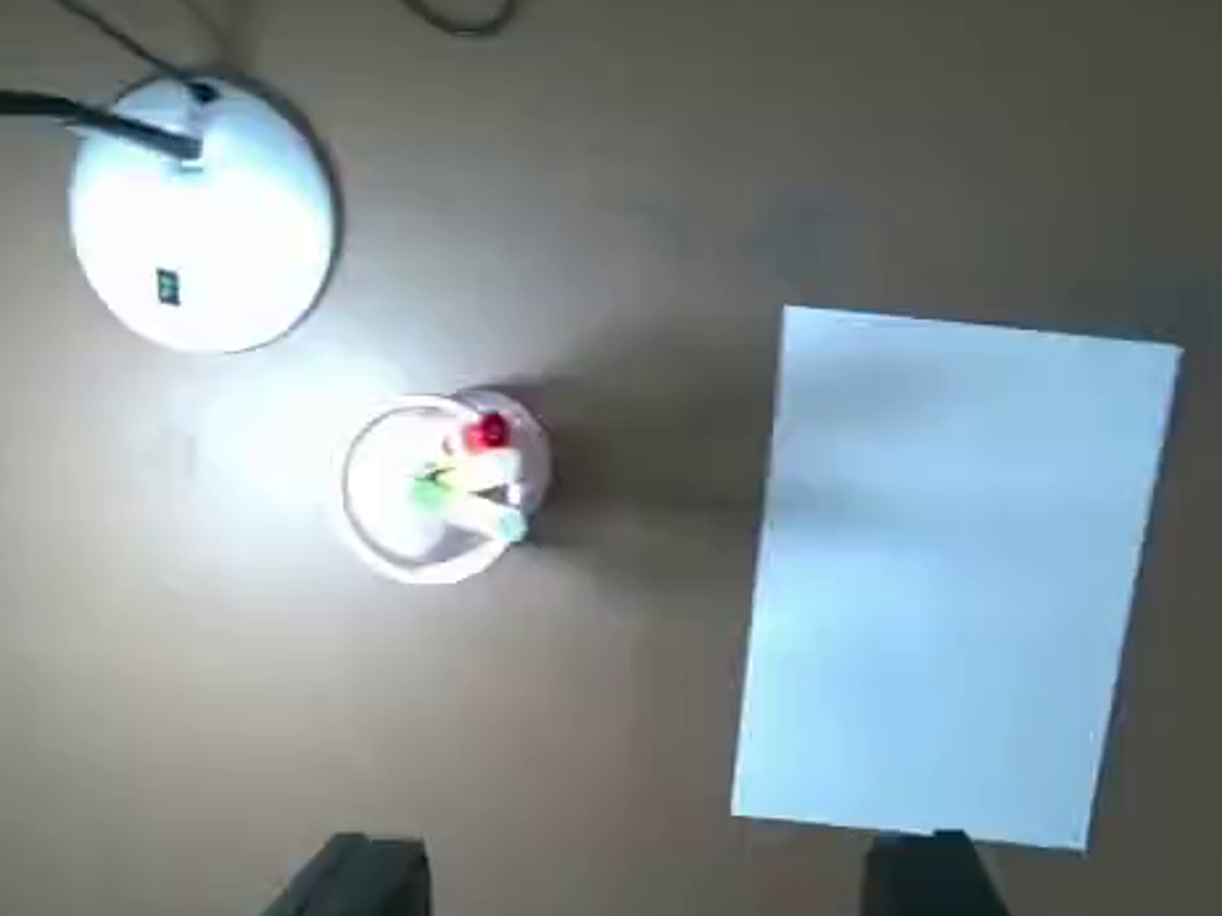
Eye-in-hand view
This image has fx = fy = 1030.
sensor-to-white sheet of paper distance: 22.3 in
